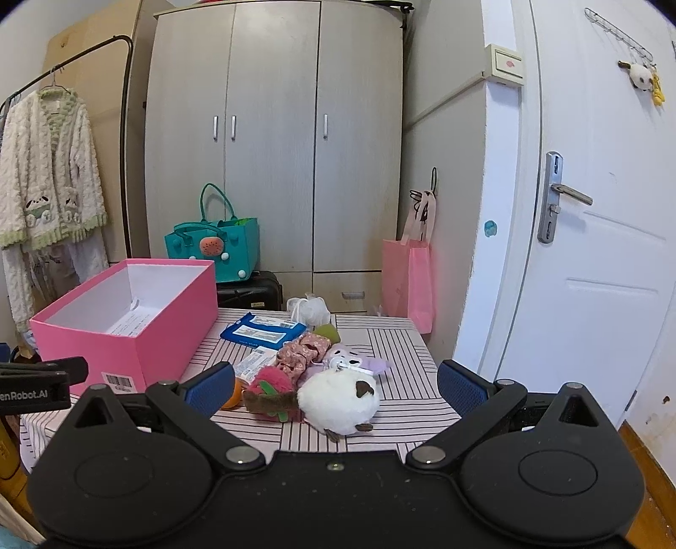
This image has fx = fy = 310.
The surface at (459, 443) lies at roughly 2.4 inches from the camera.
The z-distance from the camera to the surface at (182, 284) is 21.7 inches.
For the surface at (410, 376) versus the surface at (317, 99), closer to the camera is the surface at (410, 376).
The range from the camera to the surface at (312, 117) is 42.2 inches.
The surface at (410, 376) and the surface at (456, 432) are 15.3 inches apart.
